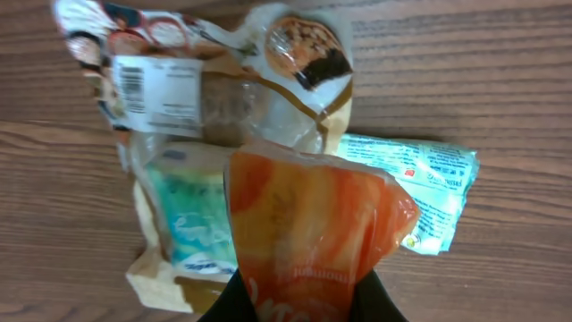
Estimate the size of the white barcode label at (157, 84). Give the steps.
Real size ≈ 3.8 cm
Edge pixels: (156, 131), (159, 58)
Size in the image = sqrt((159 - 156)^2 + (131 - 58)^2) = 73 px
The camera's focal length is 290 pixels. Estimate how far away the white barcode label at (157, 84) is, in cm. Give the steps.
Distance = focal length * real size / size in the image = 290 * 3.8 / 73 = 15.1 cm
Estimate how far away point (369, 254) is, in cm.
6.6
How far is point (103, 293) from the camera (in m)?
0.242
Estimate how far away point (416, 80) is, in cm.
17.6
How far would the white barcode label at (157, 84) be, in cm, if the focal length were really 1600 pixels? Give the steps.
Distance = focal length * real size / size in the image = 1600 * 3.8 / 73 = 83.3 cm
